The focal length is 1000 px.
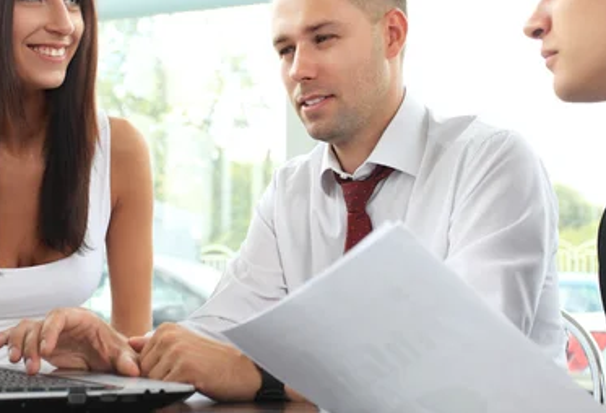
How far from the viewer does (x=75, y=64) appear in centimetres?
245

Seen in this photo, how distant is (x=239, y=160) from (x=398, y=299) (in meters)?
3.88

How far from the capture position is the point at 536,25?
4.71 feet

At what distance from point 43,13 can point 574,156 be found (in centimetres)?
230

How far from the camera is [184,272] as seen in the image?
4.81 metres

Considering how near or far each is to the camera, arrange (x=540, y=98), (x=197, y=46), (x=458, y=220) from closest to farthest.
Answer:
(x=458, y=220), (x=540, y=98), (x=197, y=46)

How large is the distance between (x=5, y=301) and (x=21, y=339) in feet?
2.83

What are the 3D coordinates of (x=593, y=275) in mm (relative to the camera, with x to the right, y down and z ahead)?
(1112, 263, 3915)

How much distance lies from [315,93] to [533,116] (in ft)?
7.13

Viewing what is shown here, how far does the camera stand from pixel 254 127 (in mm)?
4611

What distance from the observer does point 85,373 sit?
1.38m

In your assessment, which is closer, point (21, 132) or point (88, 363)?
point (88, 363)

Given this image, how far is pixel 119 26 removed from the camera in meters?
4.98

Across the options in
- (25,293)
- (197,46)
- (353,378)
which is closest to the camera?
(353,378)

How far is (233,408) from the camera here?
1231mm

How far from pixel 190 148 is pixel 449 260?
3288 millimetres

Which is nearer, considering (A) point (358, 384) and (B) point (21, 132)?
(A) point (358, 384)

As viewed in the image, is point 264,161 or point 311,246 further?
point 264,161

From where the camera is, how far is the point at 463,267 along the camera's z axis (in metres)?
1.59

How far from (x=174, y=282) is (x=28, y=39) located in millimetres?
2549

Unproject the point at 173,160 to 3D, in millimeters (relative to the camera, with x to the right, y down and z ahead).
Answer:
(-638, -227, 4861)

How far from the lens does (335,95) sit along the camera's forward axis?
78.4 inches

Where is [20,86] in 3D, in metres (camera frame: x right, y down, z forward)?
(-0.70, -0.29, 2.40)
